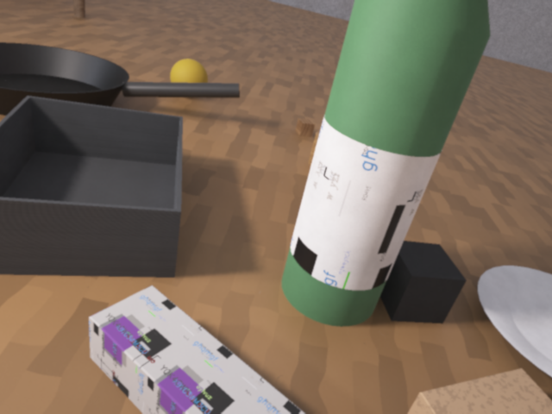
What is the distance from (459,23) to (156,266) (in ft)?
0.900

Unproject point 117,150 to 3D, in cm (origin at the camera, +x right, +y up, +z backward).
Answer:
(-18.6, 6.7, -49.5)

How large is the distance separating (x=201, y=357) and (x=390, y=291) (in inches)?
7.39

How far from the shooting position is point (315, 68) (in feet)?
4.182

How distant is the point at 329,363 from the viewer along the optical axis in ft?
0.986

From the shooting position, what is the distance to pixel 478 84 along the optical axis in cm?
177.6

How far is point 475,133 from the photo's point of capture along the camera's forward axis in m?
0.993

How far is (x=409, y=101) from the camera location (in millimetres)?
241

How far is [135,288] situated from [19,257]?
84 mm

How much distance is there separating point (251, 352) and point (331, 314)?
0.072 metres

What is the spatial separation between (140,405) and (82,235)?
0.437ft

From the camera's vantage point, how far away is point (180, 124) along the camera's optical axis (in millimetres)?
468

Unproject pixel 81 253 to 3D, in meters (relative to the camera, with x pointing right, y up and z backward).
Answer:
(-0.147, -0.035, -0.320)

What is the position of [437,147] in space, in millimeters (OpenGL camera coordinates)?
(108, 39, -267)

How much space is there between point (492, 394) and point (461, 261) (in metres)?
0.214

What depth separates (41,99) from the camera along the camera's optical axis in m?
0.452

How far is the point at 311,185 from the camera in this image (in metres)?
0.306

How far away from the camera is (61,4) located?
1289 mm
